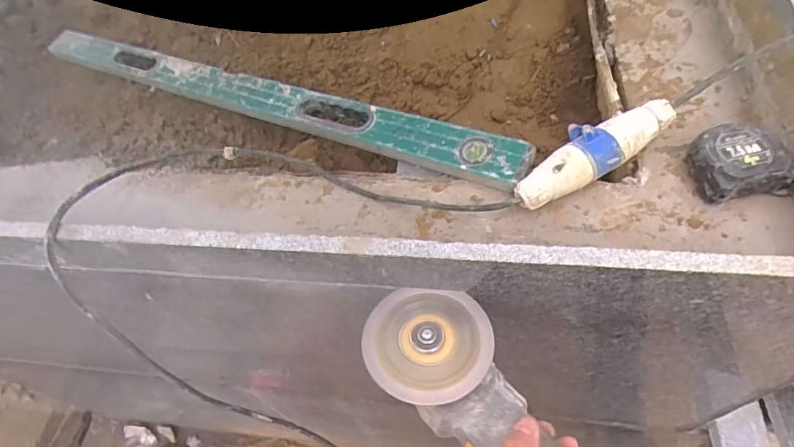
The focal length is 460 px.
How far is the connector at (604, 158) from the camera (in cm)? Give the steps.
Edges: (514, 194), (669, 102)
Physical size ≈ 19.9 cm
Size in the image = √((669 − 514)² + (194 − 102)²) = 180 px
Distance = focal length × physical size ÷ size in the image = 460 × 19.9 ÷ 180 = 50.9 cm
